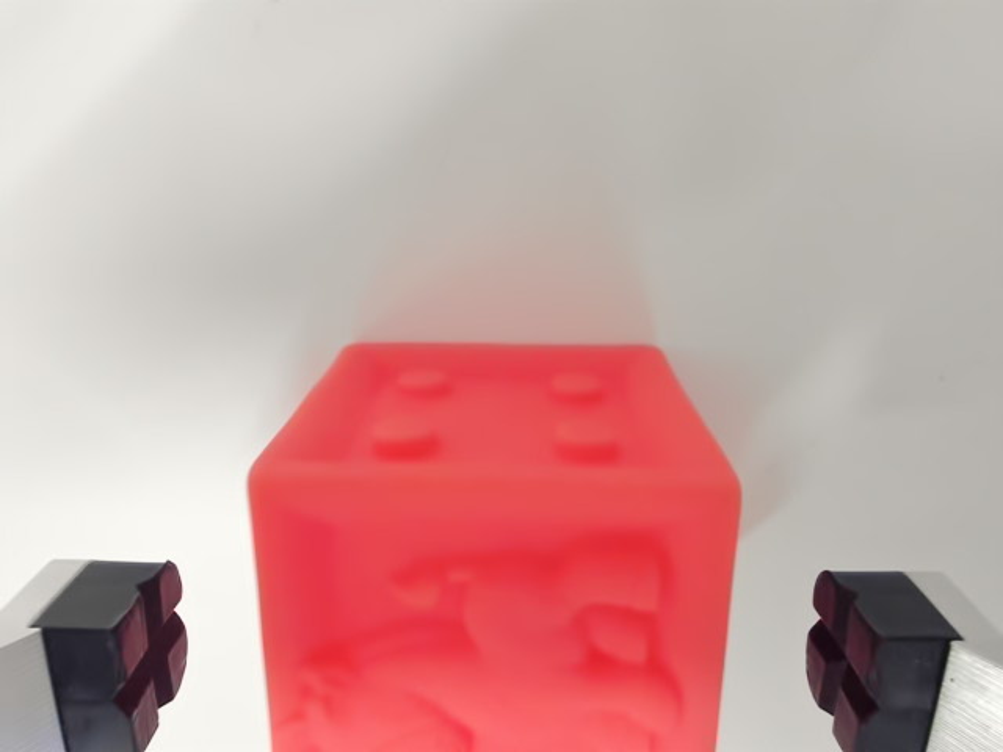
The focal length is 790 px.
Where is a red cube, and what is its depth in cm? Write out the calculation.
Pixel: (496, 525)
Opposite edges: (257, 548), (734, 548)
Size in pixels = 734 - 257 = 477 px
Actual size ≈ 5.3 cm
Distance = focal length × actual size / size in pixels = 790 × 5.3 / 477 = 8.8 cm
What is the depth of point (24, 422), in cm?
13.7
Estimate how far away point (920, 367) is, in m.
0.13
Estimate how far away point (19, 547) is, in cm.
14.4
